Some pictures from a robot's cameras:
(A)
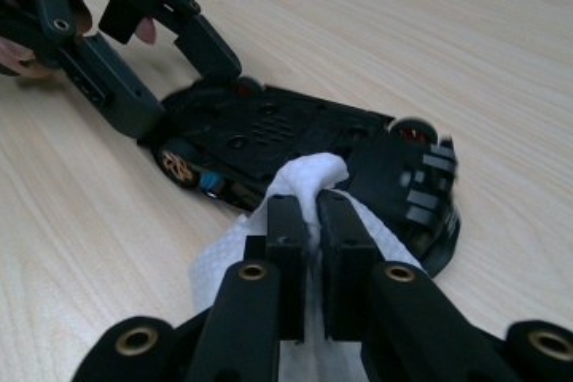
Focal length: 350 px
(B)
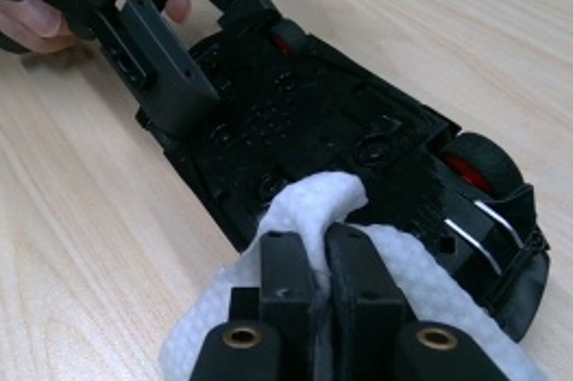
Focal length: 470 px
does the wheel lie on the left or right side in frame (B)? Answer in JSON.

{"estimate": "right"}

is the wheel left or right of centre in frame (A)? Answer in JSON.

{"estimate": "left"}

